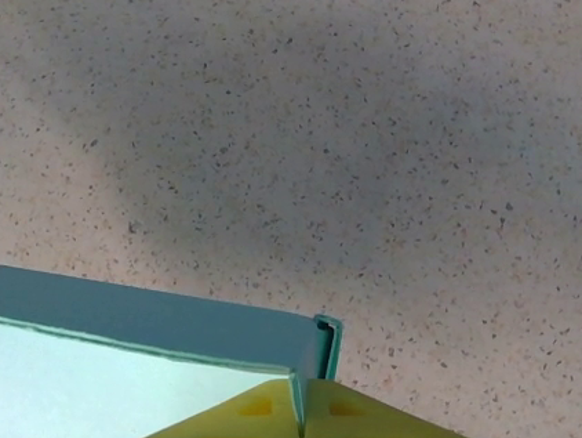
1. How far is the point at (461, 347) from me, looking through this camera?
29.1 centimeters.
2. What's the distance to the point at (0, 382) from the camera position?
Approximately 10.6 centimeters.
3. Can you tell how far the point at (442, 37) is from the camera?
The point at (442, 37) sits about 33.6 centimeters away.
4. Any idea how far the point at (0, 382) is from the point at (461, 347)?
It's about 24.0 centimeters.
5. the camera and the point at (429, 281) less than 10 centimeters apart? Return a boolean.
False
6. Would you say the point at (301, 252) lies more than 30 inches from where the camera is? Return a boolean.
False
